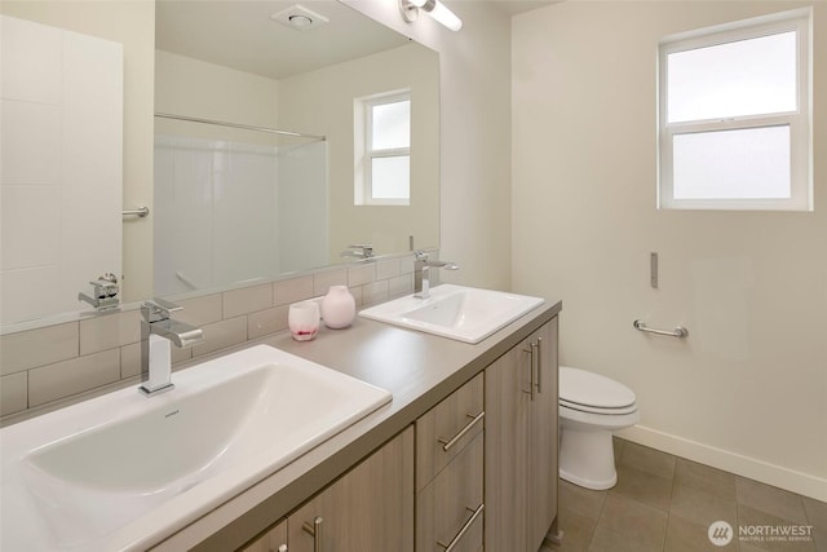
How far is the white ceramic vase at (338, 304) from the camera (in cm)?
130.6
